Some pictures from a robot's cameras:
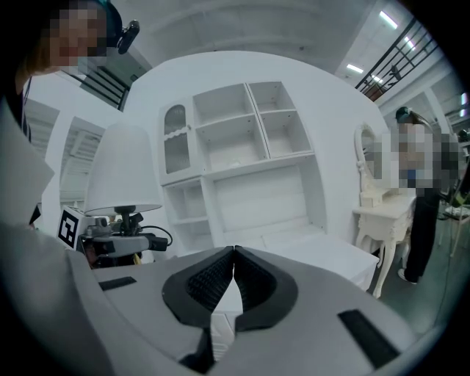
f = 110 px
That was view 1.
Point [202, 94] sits 65.5 centimeters from the camera.
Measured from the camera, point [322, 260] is 37.5 centimeters away.
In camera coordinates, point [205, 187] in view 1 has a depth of 62.8 centimeters.
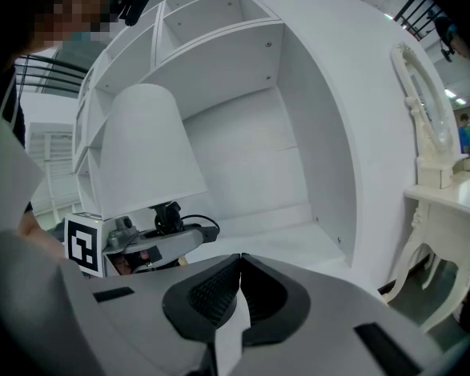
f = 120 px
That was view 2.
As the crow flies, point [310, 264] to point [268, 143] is 36.3 centimeters.
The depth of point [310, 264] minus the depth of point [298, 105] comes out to -4.9 centimeters.
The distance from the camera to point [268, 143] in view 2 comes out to 38.0 centimeters.
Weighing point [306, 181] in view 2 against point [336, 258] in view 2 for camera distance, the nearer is point [336, 258] in view 2.
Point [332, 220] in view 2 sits 22.7 centimeters from the camera.
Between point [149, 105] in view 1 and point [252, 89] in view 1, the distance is 121.8 centimeters.
